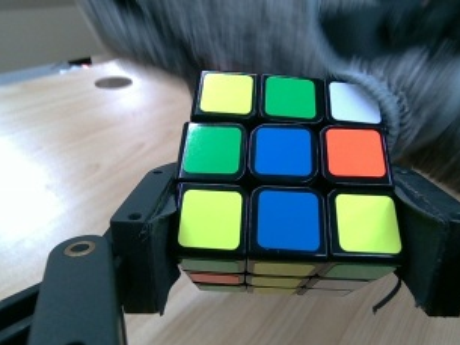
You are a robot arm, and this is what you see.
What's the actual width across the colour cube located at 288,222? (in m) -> about 0.057 m
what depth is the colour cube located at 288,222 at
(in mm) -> about 81 mm
